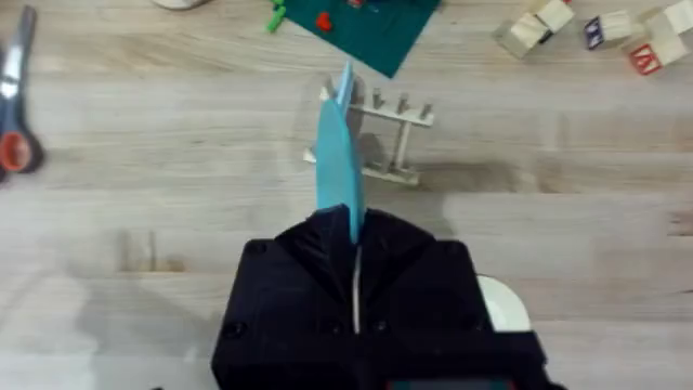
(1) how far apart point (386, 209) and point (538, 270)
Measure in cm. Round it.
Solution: 18cm
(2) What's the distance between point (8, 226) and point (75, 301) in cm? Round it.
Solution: 12cm
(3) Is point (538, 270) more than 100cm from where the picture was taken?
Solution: No
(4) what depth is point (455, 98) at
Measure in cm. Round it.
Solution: 44cm
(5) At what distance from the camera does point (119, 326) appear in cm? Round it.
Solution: 44cm
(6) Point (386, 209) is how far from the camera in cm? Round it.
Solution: 44cm
